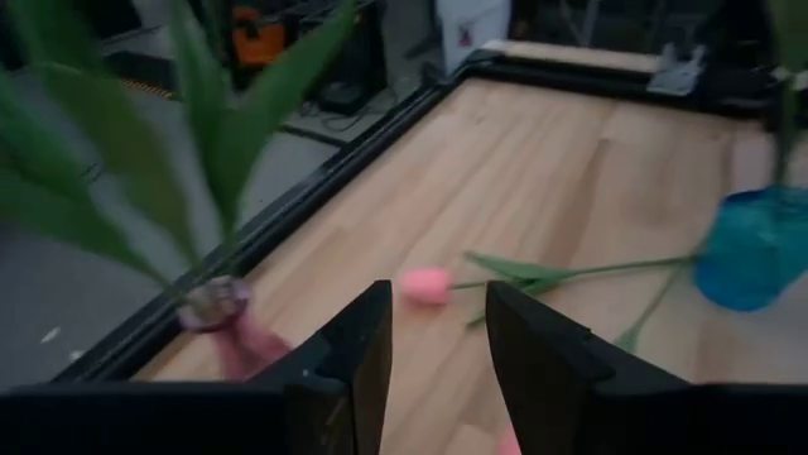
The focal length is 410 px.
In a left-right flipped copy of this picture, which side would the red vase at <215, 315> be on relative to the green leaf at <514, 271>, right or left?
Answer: Right.
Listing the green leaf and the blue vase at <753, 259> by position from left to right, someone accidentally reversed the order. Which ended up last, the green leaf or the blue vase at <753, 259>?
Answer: The green leaf.
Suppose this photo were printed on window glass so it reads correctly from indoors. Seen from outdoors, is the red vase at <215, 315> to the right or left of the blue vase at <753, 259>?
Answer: Right.
